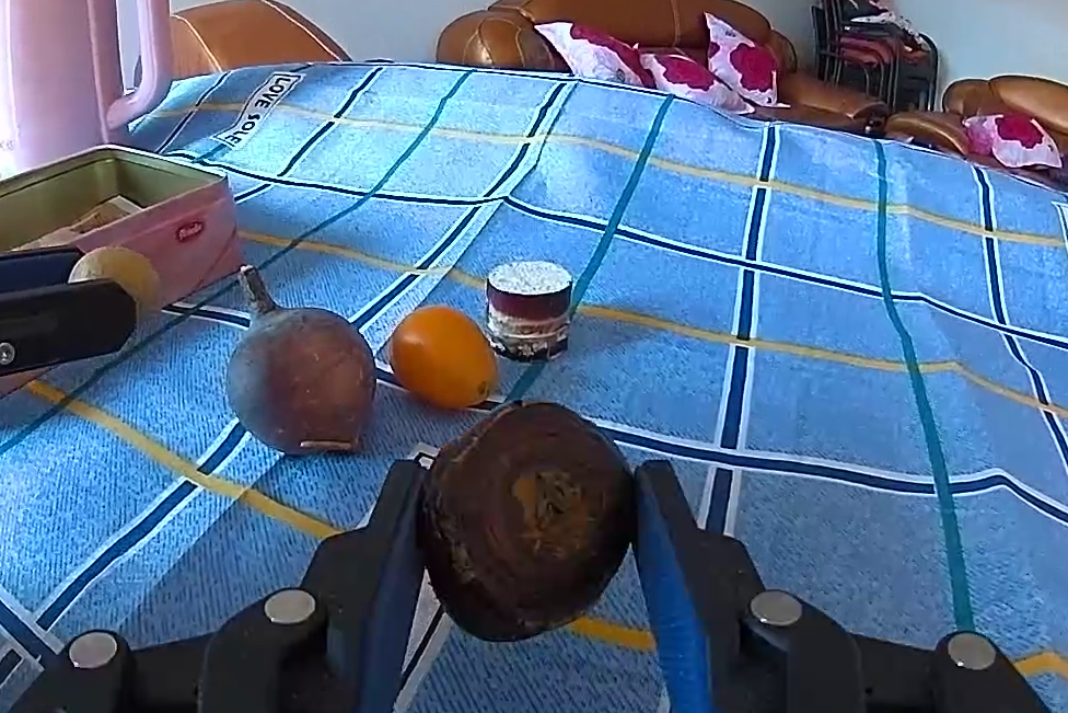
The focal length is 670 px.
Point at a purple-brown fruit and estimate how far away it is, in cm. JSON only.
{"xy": [301, 378], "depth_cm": 18.7}
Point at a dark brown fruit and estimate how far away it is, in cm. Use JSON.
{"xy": [526, 506], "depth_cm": 10.4}
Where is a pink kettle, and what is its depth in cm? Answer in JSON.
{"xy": [46, 56], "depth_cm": 38.0}
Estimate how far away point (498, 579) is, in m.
0.098
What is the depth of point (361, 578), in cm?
8.1
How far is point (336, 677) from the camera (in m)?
0.066
